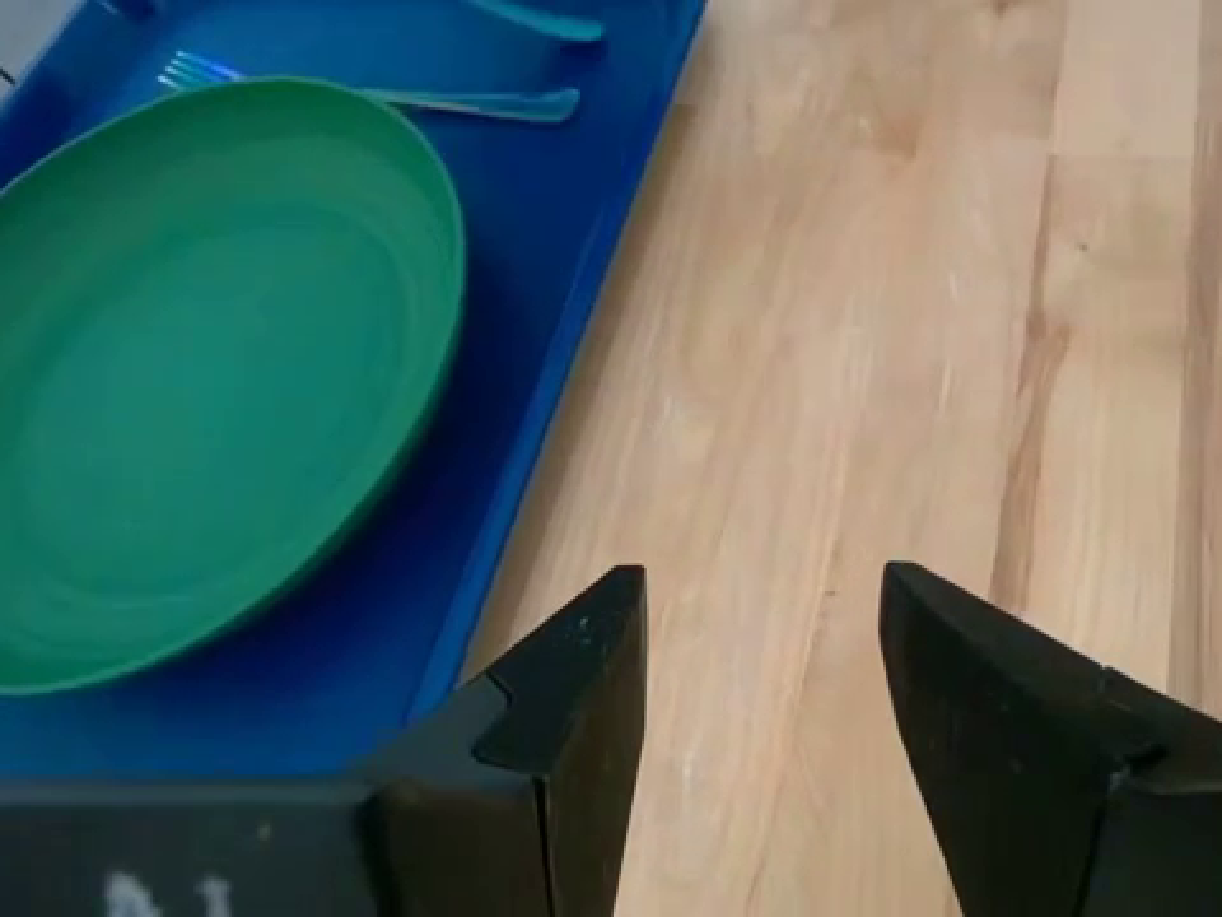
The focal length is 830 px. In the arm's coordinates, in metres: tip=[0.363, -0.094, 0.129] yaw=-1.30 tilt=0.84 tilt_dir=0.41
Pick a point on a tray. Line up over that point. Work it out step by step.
Tray: at (278, 704)
Where the gripper would land: (804, 761)
Error right in the image: about -0.170 m
Error up in the image: about 0.022 m
Image right, in the arm's axes = (cos(yaw), sin(yaw)) = (cos(-1.30), sin(-1.30)) = (0.267, -0.964)
Image up, in the arm's axes = (-sin(yaw), cos(yaw)) = (0.964, 0.267)
Move = error right * image right + error up * image up = -0.170 * (0.267, -0.964) + 0.022 * (0.964, 0.267) = (-0.024, 0.170) m
New position = tip + move = (0.363, -0.094) + (-0.024, 0.170) = (0.339, 0.076) m
Distance to move = sqrt((-0.024)^2 + 0.170^2) = 0.172 m
Lined up before moving (within 0.02 m)? 0.172 >= 0.02, so no
